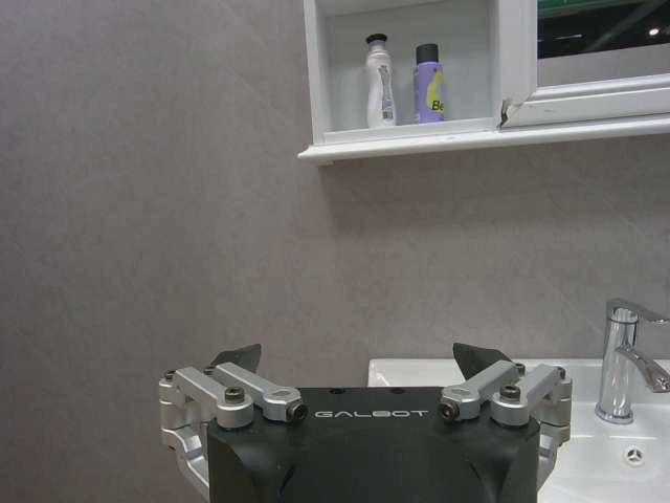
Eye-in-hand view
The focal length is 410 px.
- the purple bottle at <429, 78> span across: 0.042 m
- length (the purple bottle at <429, 78>): 0.117 m
- distance camera to the tap: 0.604 m
- the white bottle at <382, 114> distance from lens: 0.631 m
